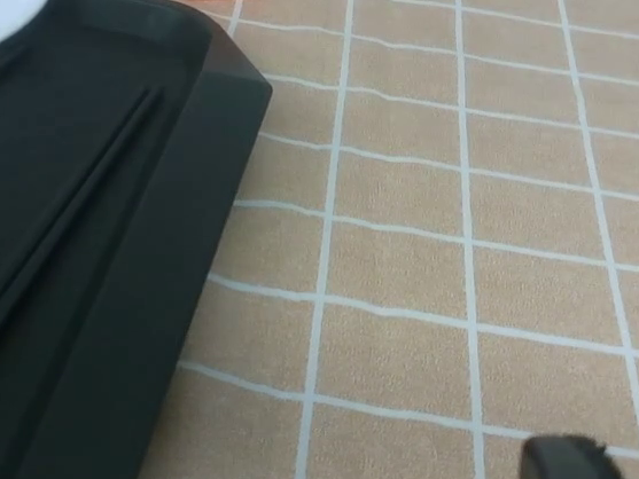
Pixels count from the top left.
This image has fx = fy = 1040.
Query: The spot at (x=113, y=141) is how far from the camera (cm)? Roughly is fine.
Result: 36cm from the camera.
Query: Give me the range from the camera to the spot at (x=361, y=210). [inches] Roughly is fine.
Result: 15in from the camera.
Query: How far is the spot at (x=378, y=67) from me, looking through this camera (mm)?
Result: Approximately 448mm.
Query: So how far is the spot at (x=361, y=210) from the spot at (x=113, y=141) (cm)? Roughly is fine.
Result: That's roughly 9cm.
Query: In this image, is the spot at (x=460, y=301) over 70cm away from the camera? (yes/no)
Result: no
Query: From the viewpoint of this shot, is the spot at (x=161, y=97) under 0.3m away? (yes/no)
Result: no
